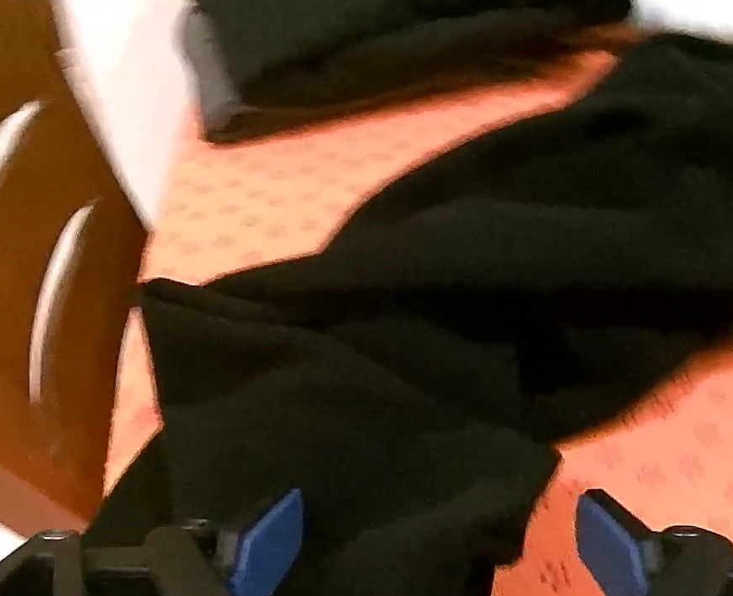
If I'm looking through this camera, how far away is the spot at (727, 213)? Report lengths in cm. 23.8cm.
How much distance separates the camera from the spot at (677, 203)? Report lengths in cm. 23.7cm.
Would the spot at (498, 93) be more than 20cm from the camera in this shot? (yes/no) Yes.
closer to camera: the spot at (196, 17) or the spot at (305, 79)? The spot at (305, 79).
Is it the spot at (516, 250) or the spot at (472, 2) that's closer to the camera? The spot at (516, 250).
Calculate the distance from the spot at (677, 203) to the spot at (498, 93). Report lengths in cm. 21.1cm.
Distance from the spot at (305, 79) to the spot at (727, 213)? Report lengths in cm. 25.2cm.
